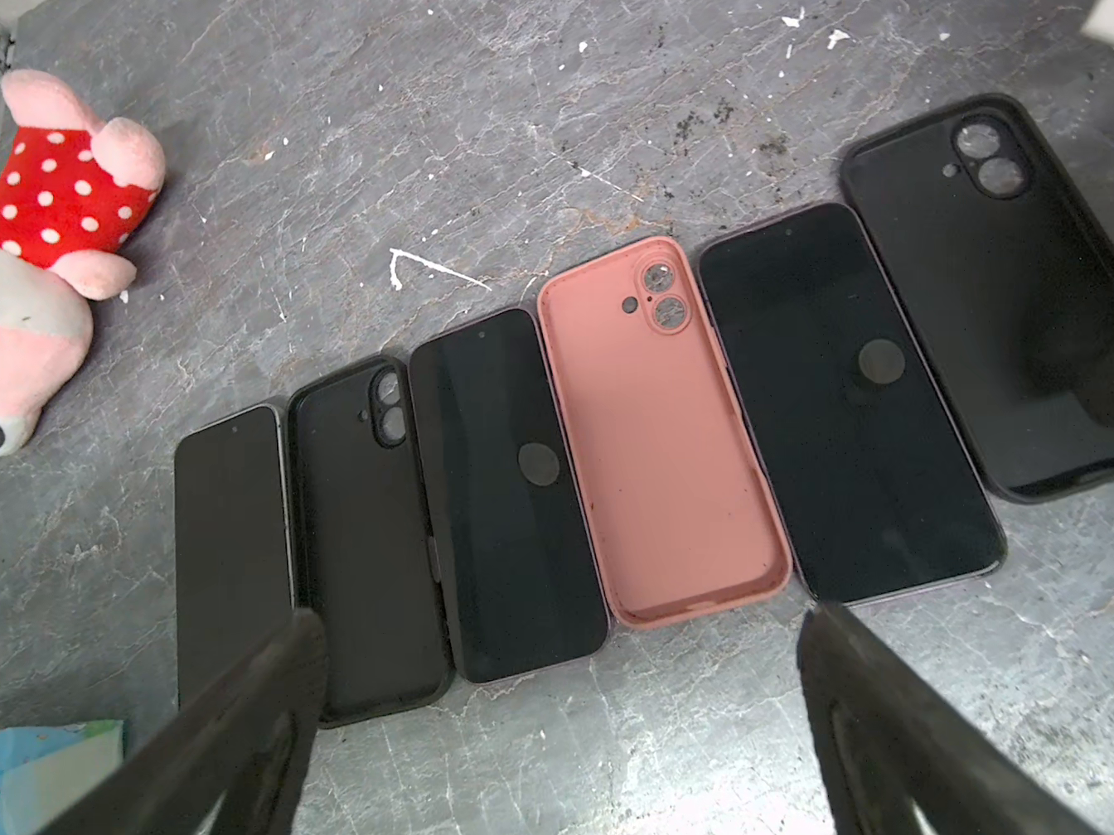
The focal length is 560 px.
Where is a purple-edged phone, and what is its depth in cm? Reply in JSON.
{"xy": [848, 410], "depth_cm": 23.0}
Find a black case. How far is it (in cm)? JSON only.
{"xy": [990, 307], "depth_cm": 22.7}
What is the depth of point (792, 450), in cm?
23.1
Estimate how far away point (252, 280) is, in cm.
34.4
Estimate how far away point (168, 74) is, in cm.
42.8
